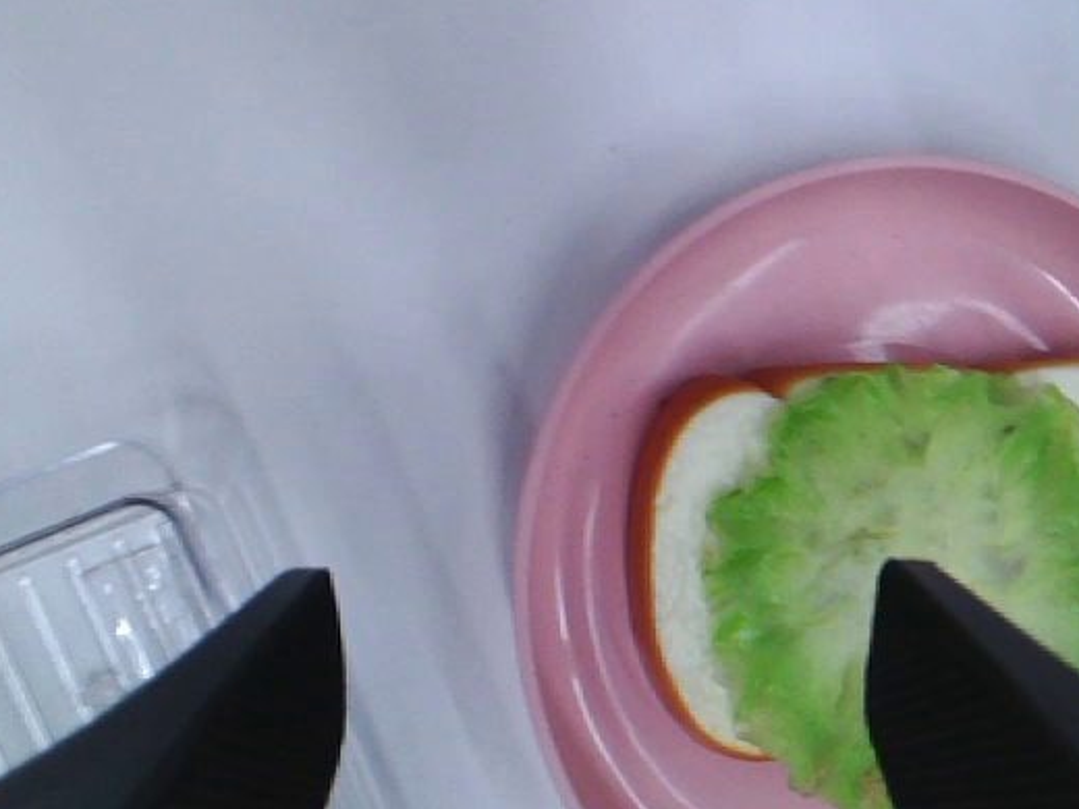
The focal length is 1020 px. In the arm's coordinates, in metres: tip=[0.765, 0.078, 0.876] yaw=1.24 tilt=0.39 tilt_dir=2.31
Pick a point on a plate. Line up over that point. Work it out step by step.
Plate: pixel (911, 256)
Where the gripper would land: (480, 478)
Offset right in the image: about 0.114 m
Offset up in the image: about 0.059 m
Image right, in the arm's axes = (cos(yaw), sin(yaw)) = (cos(1.24), sin(1.24)) = (0.325, 0.946)
Image up, in the arm's axes = (-sin(yaw), cos(yaw)) = (-0.946, 0.325)
Move = offset right * image right + offset up * image up = 0.114 * (0.325, 0.946) + 0.059 * (-0.946, 0.325) = (-0.019, 0.127) m
Goal = tip + move = (0.765, 0.078) + (-0.019, 0.127) = (0.746, 0.205) m
Distance to move = sqrt((-0.019)^2 + 0.127^2) = 0.128 m
Already lined up (within 0.02 m)? 0.128 >= 0.02, so no
